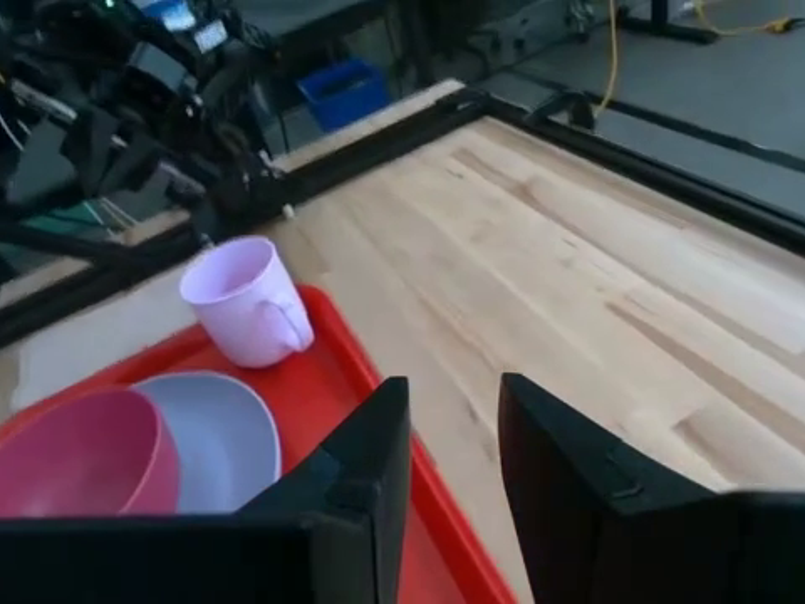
How far do you have to raise or lower the gripper, in its own frame, to point straight at the dark pink bowl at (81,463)? No need to be exact.

down 19 cm

Sideways, where's the dark pink bowl compared to the fingertips? No need to be exact.

left 24 cm

The cup, left or right of the fingertips, and how much? No need to be exact.

left 14 cm

